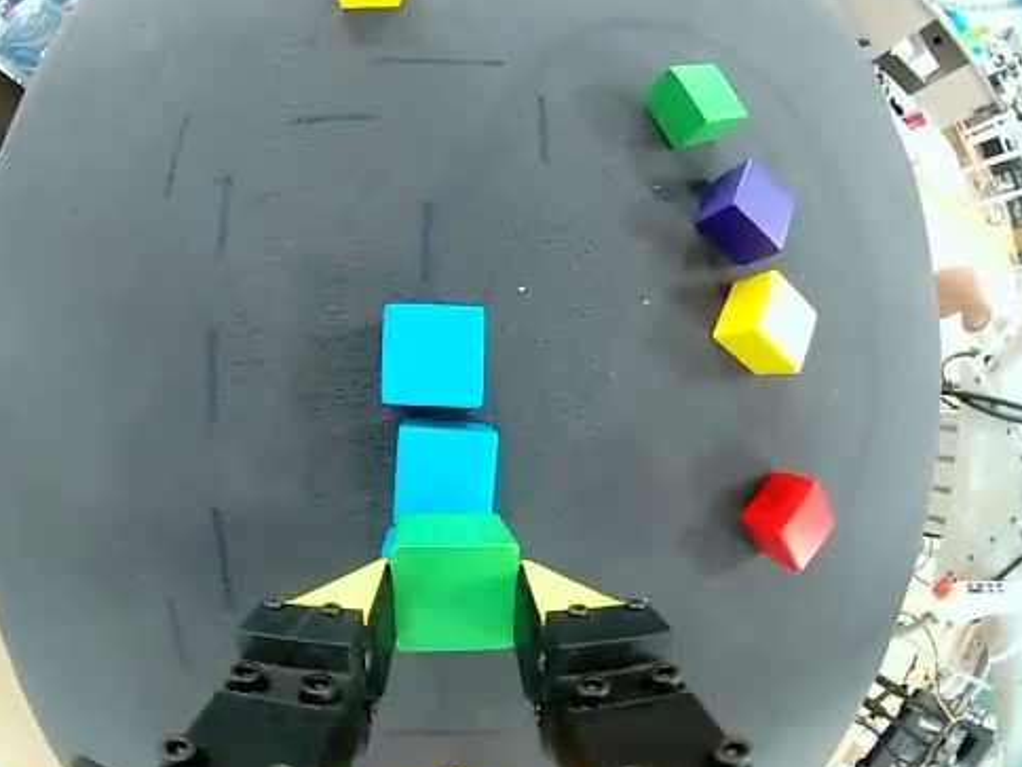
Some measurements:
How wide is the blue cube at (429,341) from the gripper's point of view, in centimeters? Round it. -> My estimate is 3 cm.
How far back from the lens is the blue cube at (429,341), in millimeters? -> 128 mm or so.
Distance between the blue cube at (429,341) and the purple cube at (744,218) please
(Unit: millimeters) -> approx 131 mm
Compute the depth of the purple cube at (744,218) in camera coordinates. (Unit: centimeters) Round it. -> Estimated at 14 cm.
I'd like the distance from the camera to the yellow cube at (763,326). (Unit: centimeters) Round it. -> 13 cm or so.
